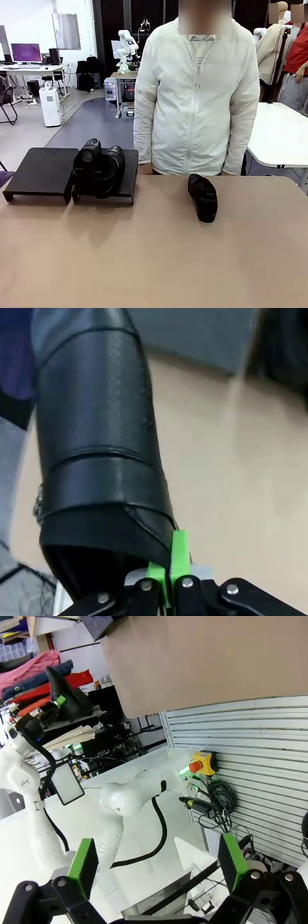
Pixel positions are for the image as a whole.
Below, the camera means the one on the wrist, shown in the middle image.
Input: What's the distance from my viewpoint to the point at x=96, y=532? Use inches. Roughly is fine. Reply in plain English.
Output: In this image, the depth of the point at x=96, y=532 is roughly 4 inches.
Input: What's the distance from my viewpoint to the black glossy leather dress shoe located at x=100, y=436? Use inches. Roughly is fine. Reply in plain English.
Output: In this image, the depth of the black glossy leather dress shoe located at x=100, y=436 is roughly 5 inches.
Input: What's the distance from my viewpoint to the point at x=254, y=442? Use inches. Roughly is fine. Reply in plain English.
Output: In this image, the depth of the point at x=254, y=442 is roughly 18 inches.
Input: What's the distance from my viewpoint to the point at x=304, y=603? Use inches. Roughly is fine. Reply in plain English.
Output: In this image, the depth of the point at x=304, y=603 is roughly 17 inches.
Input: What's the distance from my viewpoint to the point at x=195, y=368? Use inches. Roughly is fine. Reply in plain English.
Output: In this image, the depth of the point at x=195, y=368 is roughly 18 inches.
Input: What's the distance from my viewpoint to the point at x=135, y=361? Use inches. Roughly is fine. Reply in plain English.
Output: In this image, the depth of the point at x=135, y=361 is roughly 6 inches.
